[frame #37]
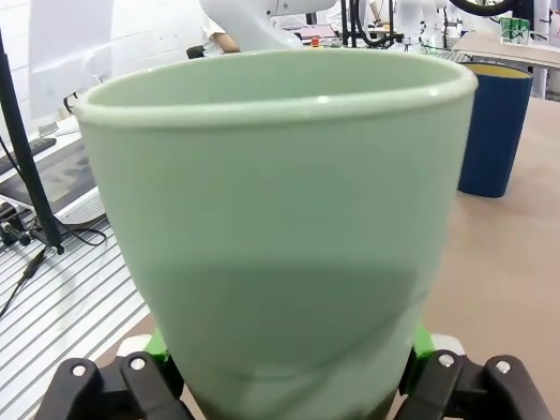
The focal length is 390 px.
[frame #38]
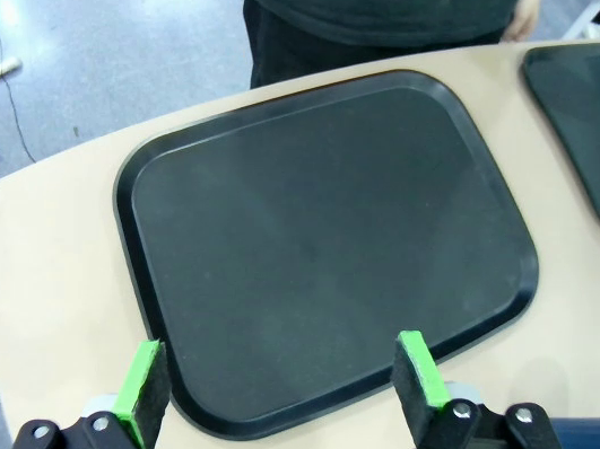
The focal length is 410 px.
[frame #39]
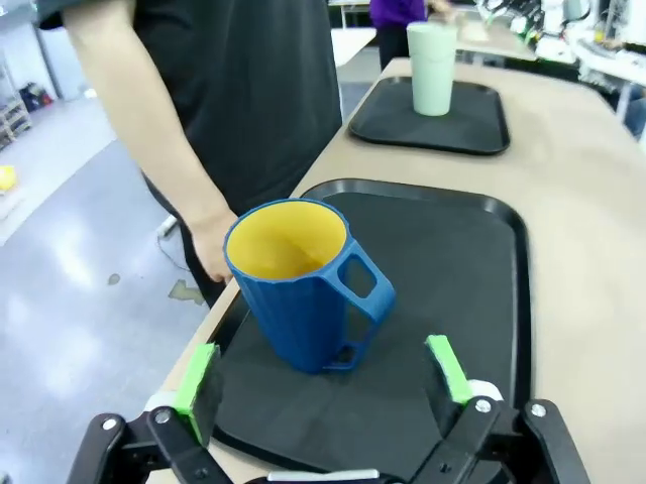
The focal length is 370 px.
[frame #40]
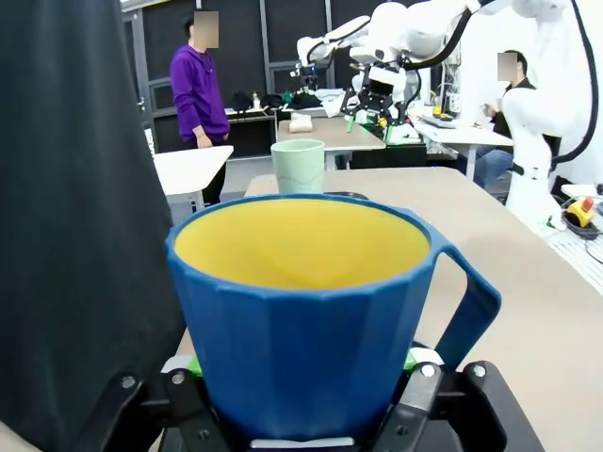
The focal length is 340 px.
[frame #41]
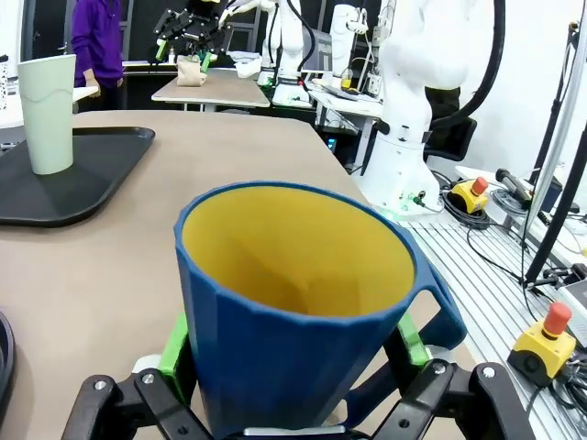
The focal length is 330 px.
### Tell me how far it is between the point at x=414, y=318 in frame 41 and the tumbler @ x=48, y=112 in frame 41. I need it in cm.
47.2

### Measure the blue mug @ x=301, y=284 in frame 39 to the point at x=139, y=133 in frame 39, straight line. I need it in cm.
30.9

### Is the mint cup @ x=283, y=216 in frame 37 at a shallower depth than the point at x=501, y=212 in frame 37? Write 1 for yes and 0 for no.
1

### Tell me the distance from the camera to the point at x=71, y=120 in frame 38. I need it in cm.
131.4

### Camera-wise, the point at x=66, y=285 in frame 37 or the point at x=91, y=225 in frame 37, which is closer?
point at x=66, y=285 in frame 37

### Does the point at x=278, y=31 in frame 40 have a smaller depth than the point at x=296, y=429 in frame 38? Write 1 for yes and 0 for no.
0

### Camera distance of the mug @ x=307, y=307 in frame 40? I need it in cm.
6.3

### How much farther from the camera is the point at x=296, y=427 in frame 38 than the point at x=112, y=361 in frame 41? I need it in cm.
10.9

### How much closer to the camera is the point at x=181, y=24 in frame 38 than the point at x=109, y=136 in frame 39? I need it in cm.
163.6

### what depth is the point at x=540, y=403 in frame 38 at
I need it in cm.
31.4

